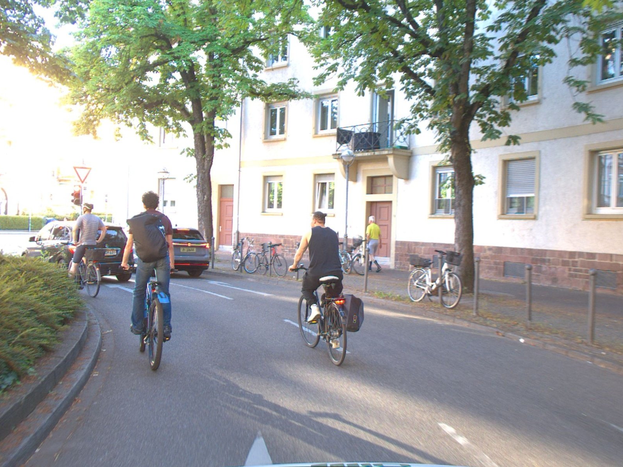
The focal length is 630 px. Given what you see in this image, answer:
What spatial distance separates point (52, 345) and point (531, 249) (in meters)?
13.9

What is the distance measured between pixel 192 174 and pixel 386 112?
7.89 m

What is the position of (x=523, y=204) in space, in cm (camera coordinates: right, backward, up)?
(603, -1774, 77)

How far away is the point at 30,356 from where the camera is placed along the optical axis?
224 inches

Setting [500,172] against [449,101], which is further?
[500,172]

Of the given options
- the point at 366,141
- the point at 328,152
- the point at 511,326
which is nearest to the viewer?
the point at 511,326

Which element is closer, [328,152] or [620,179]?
[620,179]

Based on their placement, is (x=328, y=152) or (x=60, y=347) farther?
(x=328, y=152)

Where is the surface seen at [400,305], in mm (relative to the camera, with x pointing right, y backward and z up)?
(1886, -13207, -1440)

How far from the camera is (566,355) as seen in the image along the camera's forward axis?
26.8 ft

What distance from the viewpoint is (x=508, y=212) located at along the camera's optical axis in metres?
18.2

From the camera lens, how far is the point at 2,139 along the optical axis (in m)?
64.0

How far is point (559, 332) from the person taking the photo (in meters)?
9.75

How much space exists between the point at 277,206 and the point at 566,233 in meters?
13.8

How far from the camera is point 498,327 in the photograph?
10.1 m

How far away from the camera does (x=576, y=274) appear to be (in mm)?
15758

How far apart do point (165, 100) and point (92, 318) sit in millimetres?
15992

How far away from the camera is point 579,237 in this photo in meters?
15.8

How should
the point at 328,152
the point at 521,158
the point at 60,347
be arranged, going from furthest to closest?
the point at 328,152
the point at 521,158
the point at 60,347

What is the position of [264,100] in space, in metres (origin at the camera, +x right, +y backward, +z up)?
(-1.79, -23.92, 4.80)

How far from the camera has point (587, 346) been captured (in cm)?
851

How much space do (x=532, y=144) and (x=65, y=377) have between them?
1453 cm

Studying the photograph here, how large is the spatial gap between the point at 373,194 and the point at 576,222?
8510mm
